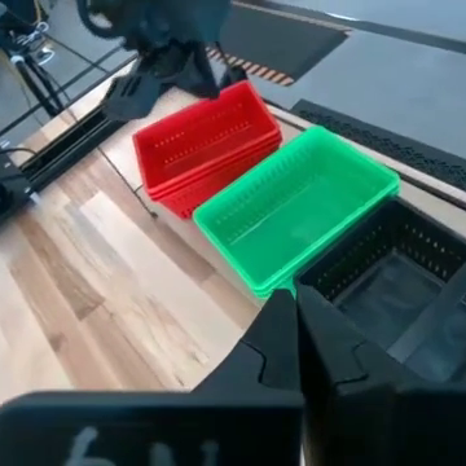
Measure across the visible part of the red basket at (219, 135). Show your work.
Real span: about 15.6 cm
Edges: (143, 183), (273, 118)
Span in pixels = sqrt((273 - 143)^2 + (183 - 118)^2) = 145 px
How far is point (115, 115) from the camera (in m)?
0.376
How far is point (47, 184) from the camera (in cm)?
70.4
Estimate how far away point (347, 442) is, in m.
0.062
